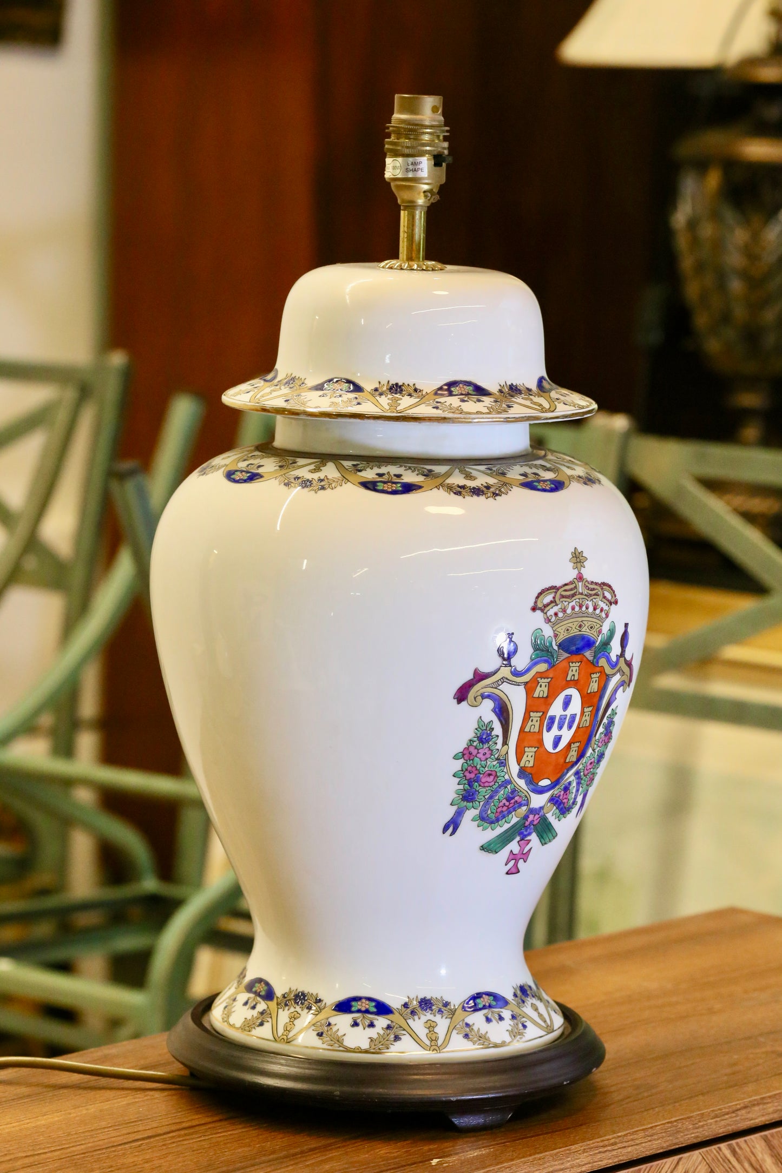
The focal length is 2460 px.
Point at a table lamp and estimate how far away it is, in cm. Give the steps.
Position in the image: (398, 678)
Opposite edges: (383, 1107), (419, 101)
Apparent size = sqrt((419 - 383)^2 + (1107 - 101)^2) = 1007 px
Physical size: about 51.6 cm
Depth = focal length * physical size / apparent size = 2460 * 51.6 / 1007 = 126.1 cm
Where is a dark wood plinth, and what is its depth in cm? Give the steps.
Position in the image: (389, 1078)
Opposite edges: (171, 1053), (597, 1067)
Apparent size = sqrt((597 - 171)^2 + (1067 - 1053)^2) = 426 px
Physical size: about 22.0 cm
Depth = focal length * physical size / apparent size = 2460 * 22.0 / 426 = 127.0 cm
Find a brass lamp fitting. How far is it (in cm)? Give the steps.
Position in the image: (415, 171)
Opposite edges: (411, 268), (418, 94)
Apparent size = sqrt((418 - 411)^2 + (268 - 94)^2) = 174 px
Physical size: about 9.2 cm
Depth = focal length * physical size / apparent size = 2460 * 9.2 / 174 = 130.1 cm
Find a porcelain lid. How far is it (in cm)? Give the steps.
Position in the image: (409, 348)
Opposite edges: (227, 391), (596, 405)
Apparent size = sqrt((596 - 227)^2 + (405 - 391)^2) = 369 px
Physical size: about 19.0 cm
Depth = focal length * physical size / apparent size = 2460 * 19.0 / 369 = 126.7 cm
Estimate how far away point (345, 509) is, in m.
1.222
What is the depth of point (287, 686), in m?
1.226
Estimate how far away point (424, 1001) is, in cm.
128.7
